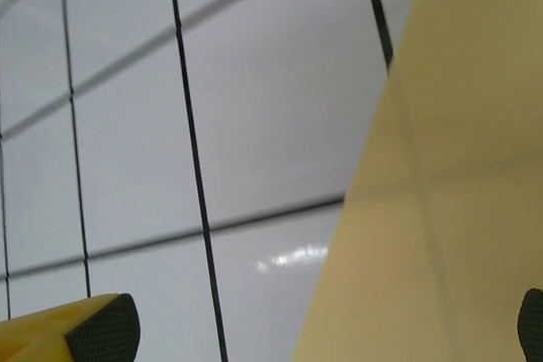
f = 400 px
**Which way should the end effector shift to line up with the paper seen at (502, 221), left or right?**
right

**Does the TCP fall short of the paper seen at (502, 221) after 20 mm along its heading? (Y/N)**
Y

